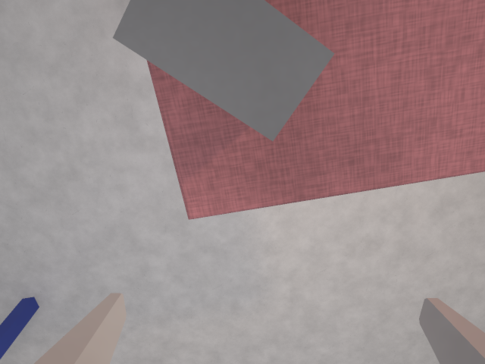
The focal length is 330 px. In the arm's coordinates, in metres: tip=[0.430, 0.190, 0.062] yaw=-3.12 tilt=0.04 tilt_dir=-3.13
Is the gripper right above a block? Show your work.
Block: at (229, 54)
Going straight down, the gripper lands at: (253, 184)
Error right in the picture ≈ -0.014 m
Error up in the picture ≈ 0.076 m
Picture right, in the arm's axes = (cos(yaw), sin(yaw)) = (cos(-3.12), sin(-3.12)) = (-1.000, -0.022)
Picture up, in the arm's axes = (-sin(yaw), cos(yaw)) = (0.022, -1.000)
Move = error right × picture right + error up × picture up = -0.014 × (-1.000, -0.022) + 0.076 × (0.022, -1.000) = (0.016, -0.076) m
Target = tip + move = (0.430, 0.190) + (0.016, -0.076) = (0.446, 0.114) m
Distance to move = √(0.016² + (-0.076)²) = 0.078 m
Lined up (within 0.02 m)? 0.078 ≥ 0.02, so no
